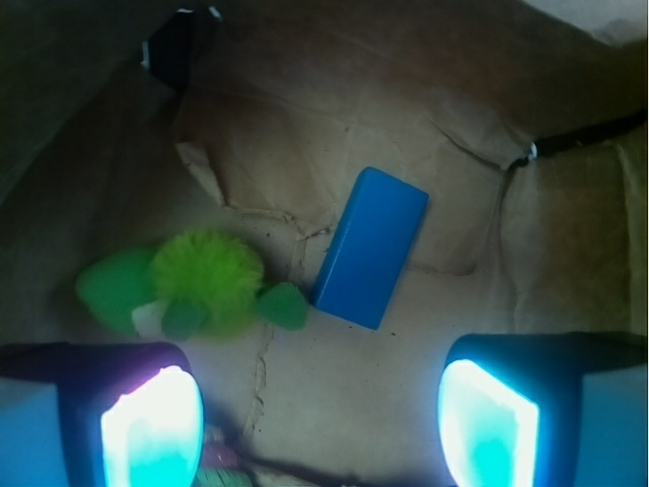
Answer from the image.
### i need the depth for the blue block at (370, 248)
A: 23.2 cm
B: 13.6 cm
B

### What gripper opening do I need for the blue block at (370, 248)?
A: 0.6 cm
B: 0.3 cm
C: 1.4 cm
D: 3.1 cm
D

### Camera-to-brown paper at (406, 100) range?
A: 15.1 cm
B: 8.3 cm
A

### What's the distance from my viewpoint to the fuzzy green toy at (207, 283)?
A: 11.0 cm
B: 24.1 cm
C: 7.4 cm
D: 16.3 cm
A

### Tell me how long the blue block at (370, 248) is, end to end.
A: 6.1 cm
B: 11.1 cm
A

